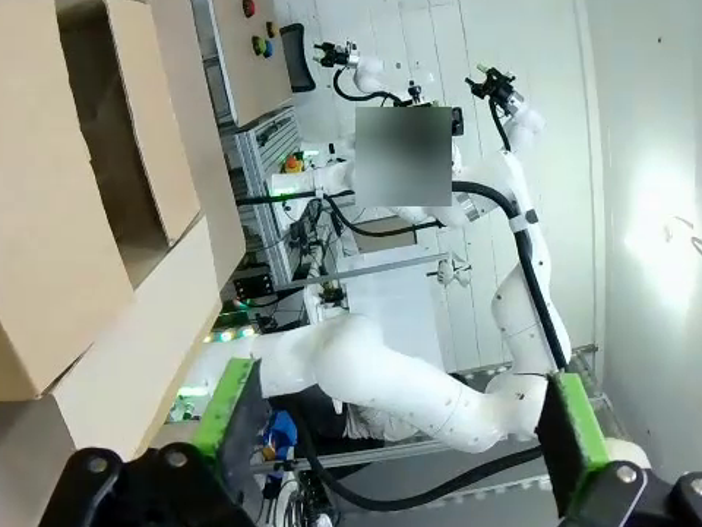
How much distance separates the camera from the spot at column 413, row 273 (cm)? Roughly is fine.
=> About 203 centimetres
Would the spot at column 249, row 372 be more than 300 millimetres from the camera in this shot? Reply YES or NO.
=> NO
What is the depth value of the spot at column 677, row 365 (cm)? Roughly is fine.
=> About 262 centimetres
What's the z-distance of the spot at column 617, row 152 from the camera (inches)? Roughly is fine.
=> About 114 inches
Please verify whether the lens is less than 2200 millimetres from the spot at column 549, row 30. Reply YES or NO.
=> NO
